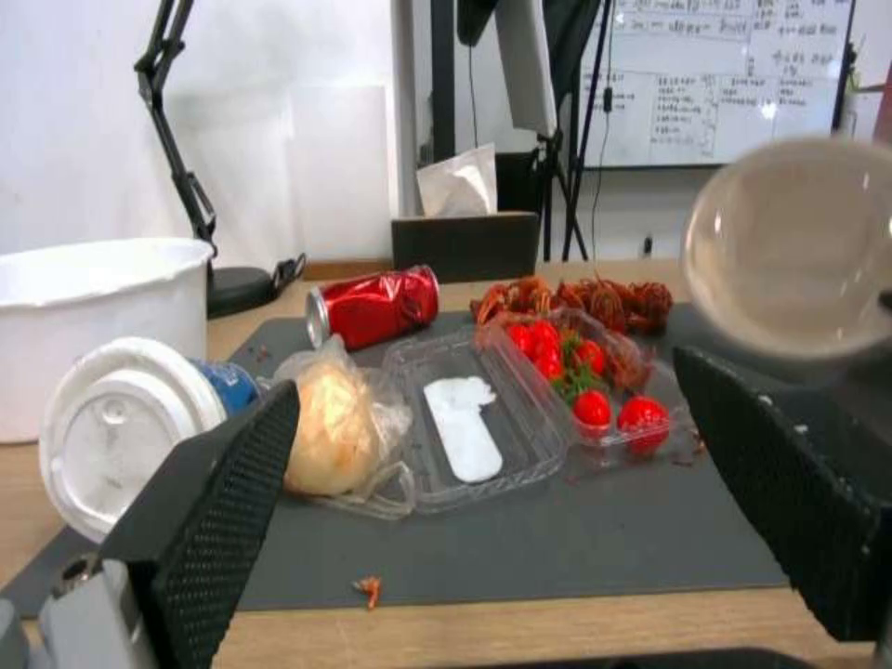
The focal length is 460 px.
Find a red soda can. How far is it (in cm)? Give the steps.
Position in the image: (370, 309)
Edges: (307, 324), (438, 295)
Span in the image = sqrt((438 - 307)^2 + (324 - 295)^2) = 134 px
Physical span: about 14.8 cm
Depth = focal length * physical span / span in the image = 460 * 14.8 / 134 = 50.8 cm
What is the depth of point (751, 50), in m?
2.369
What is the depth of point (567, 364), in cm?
39.0
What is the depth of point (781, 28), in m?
2.347
